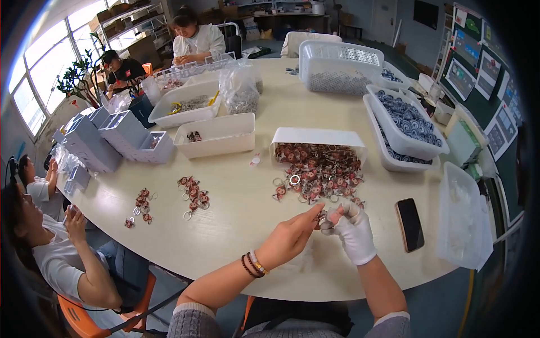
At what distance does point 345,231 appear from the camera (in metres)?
0.251

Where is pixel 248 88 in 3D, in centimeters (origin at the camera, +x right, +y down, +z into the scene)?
(-5.8, -29.2, 60.9)

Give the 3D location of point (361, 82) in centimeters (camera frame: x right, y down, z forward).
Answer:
(40.0, -34.0, 56.8)

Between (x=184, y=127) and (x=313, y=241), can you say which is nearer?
(x=313, y=241)

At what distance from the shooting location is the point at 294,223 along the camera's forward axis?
26.7 centimetres

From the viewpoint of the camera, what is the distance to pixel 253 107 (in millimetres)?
599

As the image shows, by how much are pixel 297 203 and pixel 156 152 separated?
466 mm

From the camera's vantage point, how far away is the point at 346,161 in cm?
43.4

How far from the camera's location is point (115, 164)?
577mm

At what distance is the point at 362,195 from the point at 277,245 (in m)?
0.281

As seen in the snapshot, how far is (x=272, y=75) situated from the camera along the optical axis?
0.804 metres

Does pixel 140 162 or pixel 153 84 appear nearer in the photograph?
pixel 140 162

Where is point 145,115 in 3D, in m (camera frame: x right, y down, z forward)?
(-0.529, -0.224, 0.625)

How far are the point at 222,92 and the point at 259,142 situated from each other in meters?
0.247

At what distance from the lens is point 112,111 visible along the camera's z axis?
2.108ft

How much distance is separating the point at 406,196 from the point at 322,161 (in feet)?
0.901

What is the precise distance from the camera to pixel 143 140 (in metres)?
0.507

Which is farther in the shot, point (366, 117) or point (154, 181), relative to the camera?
point (366, 117)

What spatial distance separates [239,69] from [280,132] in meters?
0.313

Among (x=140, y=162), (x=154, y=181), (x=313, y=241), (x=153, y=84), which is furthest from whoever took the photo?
(x=153, y=84)

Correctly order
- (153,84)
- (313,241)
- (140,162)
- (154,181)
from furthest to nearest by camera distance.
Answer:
(153,84)
(140,162)
(154,181)
(313,241)

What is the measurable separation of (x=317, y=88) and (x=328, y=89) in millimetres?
51

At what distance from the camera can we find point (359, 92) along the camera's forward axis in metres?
0.627
